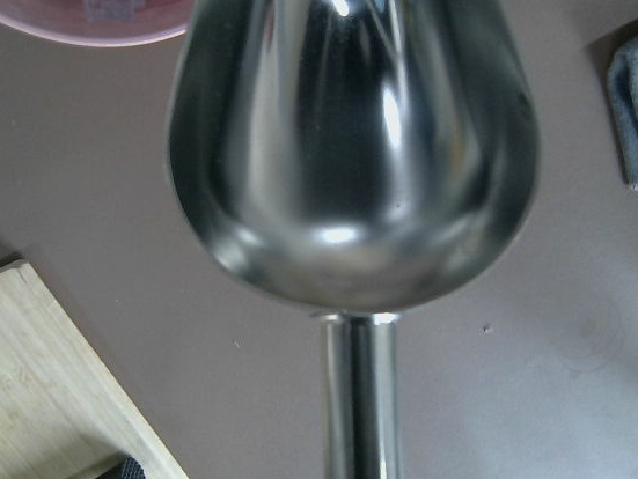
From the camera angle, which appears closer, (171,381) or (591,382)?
(171,381)

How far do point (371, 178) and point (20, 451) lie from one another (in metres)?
0.395

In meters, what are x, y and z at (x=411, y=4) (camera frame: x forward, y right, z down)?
(0.126, 0.022, -0.056)

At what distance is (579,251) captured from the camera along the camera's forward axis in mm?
410

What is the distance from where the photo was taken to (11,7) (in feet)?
0.768

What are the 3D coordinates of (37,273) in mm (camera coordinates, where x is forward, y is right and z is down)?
(364, -192, 23)

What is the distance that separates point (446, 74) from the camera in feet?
0.439

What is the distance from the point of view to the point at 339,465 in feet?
0.333

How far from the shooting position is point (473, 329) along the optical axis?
423mm

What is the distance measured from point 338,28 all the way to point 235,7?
0.99 inches

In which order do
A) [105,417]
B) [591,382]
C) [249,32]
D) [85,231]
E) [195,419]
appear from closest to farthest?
1. [249,32]
2. [85,231]
3. [105,417]
4. [195,419]
5. [591,382]

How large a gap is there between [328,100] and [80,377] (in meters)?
0.334

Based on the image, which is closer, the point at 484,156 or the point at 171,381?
the point at 484,156

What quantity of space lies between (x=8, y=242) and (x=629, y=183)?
437 mm

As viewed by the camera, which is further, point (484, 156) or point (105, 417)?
point (105, 417)

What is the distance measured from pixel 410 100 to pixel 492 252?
46 mm

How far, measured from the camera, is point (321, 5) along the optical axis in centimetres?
12.0

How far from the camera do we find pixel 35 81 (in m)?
0.321

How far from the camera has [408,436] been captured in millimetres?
453

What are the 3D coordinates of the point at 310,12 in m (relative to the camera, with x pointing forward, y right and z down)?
(0.120, -0.002, -0.051)

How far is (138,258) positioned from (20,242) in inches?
3.02

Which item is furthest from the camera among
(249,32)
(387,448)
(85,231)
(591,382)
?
(591,382)

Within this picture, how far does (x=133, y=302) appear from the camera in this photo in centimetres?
37.9
